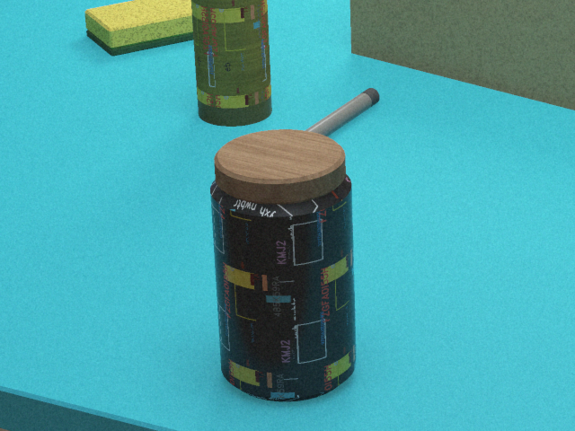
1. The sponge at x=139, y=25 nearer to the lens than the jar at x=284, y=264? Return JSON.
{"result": false}
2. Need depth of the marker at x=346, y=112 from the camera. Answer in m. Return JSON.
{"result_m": 1.4}
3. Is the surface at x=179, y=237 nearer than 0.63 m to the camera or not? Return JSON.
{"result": false}
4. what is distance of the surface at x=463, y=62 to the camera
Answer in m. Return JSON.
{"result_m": 1.5}
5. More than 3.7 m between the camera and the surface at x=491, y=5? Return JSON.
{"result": false}
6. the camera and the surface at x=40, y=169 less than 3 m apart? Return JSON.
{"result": true}
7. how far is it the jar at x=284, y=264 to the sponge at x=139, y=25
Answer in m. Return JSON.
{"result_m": 0.6}
